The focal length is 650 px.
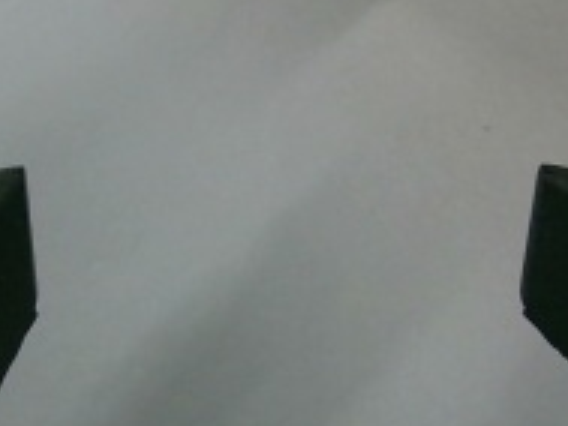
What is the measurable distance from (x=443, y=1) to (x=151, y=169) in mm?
112

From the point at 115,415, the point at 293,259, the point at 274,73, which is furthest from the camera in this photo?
the point at 274,73

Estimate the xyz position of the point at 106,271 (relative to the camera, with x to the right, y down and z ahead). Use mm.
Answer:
(-45, 15, 162)

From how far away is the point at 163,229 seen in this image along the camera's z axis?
0.169 meters

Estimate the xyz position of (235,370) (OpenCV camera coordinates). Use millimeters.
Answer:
(-12, 37, 156)

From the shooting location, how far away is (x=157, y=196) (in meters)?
0.172

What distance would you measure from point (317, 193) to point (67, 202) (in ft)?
0.218

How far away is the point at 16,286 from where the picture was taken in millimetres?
84

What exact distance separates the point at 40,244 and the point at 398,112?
0.349 ft

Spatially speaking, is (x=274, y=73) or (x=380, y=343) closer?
(x=380, y=343)

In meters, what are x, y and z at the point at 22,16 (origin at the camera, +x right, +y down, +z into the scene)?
(-0.082, -0.061, 0.193)

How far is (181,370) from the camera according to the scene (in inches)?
6.08

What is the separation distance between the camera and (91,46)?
19.1 centimetres

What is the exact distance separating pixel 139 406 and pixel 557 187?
0.102 meters

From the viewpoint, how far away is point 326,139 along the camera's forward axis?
0.609 ft

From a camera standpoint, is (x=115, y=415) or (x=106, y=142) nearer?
(x=115, y=415)

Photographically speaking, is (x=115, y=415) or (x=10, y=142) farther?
(x=10, y=142)

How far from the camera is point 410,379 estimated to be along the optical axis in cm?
16.0

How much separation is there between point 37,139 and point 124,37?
0.141 feet

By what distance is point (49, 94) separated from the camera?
182 millimetres

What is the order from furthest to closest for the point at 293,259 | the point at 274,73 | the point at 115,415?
the point at 274,73, the point at 293,259, the point at 115,415

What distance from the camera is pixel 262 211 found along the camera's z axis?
17.4 centimetres

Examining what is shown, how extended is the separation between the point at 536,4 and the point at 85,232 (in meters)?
0.161
